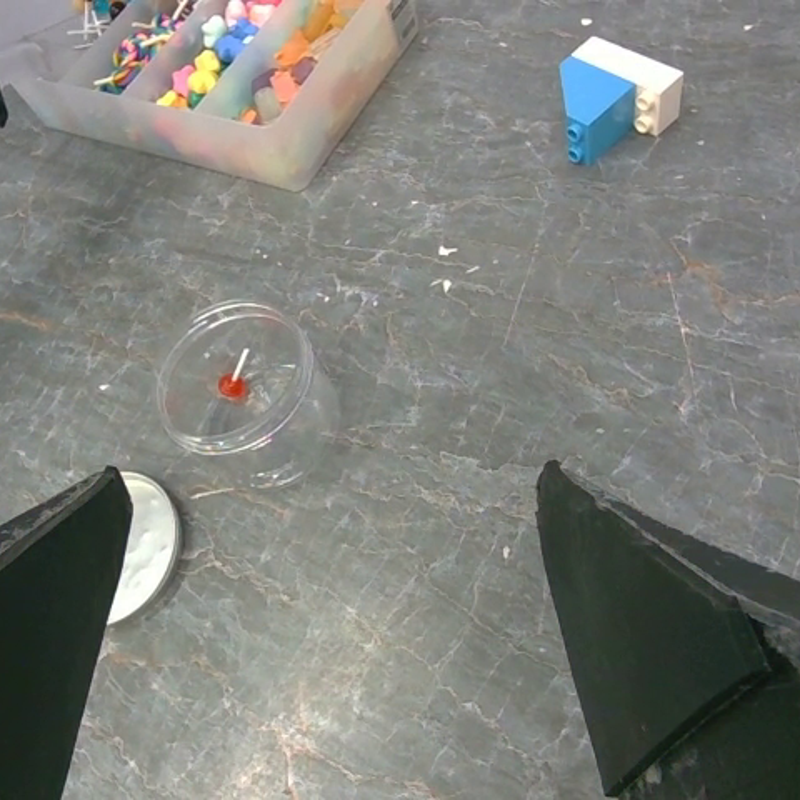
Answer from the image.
Along the line the hand is pointing, how far ahead of the fingertips does the blue-and-white block seen at (599, 95) lie? [centimetres]
31 cm.
what sideways move puts the gripper in line with the blue-and-white block seen at (599, 95)? [centimetres]
Right: 15 cm.
